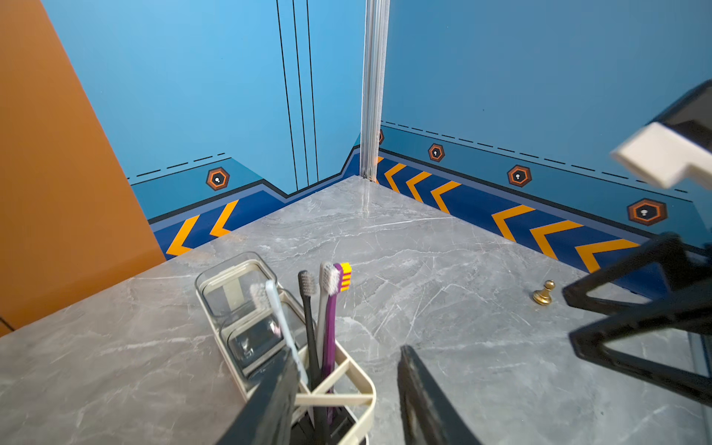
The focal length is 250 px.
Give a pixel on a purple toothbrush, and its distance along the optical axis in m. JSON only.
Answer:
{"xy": [330, 331], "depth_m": 0.219}

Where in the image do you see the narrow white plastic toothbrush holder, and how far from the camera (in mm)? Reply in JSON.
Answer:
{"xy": [365, 389], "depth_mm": 205}

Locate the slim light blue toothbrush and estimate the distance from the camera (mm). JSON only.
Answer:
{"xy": [283, 323], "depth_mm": 190}

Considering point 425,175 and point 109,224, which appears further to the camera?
point 425,175

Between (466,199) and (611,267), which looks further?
(466,199)

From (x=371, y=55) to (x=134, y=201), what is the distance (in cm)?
61.7

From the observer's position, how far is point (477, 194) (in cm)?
62.6

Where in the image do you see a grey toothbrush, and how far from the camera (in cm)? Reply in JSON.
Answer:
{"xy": [321, 308], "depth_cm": 21.2}

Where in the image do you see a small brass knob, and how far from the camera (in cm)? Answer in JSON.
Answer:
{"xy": [544, 293], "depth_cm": 40.0}

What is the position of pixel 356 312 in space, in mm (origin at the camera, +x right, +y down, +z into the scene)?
(12, 138, 390)

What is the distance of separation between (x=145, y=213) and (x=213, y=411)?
0.334 meters

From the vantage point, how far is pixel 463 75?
55.2 centimetres

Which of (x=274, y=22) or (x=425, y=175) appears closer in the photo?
(x=274, y=22)

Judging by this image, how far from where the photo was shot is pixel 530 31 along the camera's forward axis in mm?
450

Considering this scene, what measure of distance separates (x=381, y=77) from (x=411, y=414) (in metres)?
0.743

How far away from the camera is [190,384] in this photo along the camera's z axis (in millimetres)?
305

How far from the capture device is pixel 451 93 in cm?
58.4

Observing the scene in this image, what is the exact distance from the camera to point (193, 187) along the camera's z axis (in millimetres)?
483

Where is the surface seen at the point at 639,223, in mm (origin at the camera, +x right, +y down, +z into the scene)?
(517, 10, 442)

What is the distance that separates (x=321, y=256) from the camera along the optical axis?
491 mm

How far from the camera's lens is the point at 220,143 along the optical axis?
0.489 metres

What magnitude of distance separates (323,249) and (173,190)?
0.295 metres
